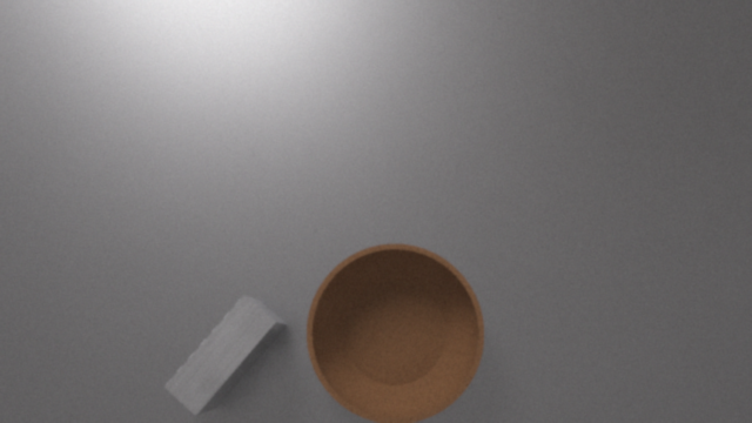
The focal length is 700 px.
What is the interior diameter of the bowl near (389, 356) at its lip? 10.7 cm
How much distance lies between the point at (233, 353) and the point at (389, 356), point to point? 11.0 cm
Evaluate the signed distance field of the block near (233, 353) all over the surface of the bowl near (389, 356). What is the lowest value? 1.7 cm
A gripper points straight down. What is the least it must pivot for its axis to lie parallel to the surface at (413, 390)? 48°
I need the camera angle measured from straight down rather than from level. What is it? 11°
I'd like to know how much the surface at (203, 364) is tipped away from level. 0°
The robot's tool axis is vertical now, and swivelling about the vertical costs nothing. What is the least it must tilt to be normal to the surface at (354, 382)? 46°
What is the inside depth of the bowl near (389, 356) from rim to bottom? 3.3 cm
